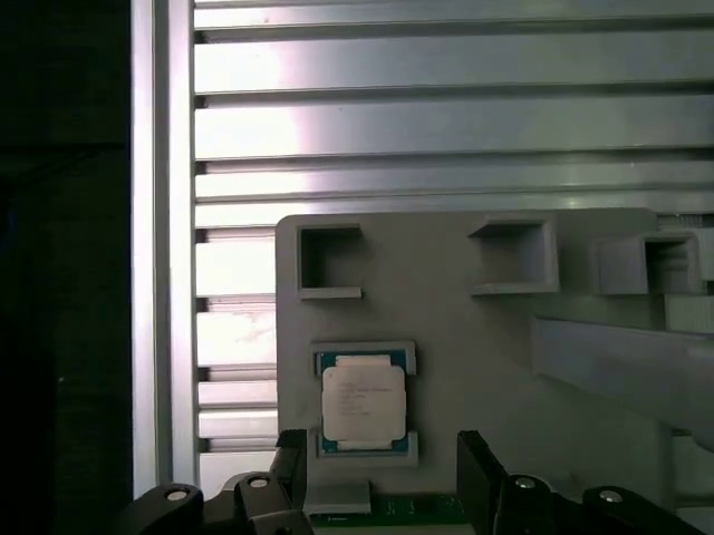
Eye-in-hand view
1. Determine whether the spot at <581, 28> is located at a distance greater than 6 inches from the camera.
Yes.
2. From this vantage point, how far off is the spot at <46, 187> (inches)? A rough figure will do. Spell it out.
Forty-three inches.
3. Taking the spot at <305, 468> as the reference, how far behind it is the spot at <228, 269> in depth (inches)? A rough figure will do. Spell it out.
Five inches.
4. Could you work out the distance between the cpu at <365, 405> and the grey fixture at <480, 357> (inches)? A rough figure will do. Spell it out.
Three inches.
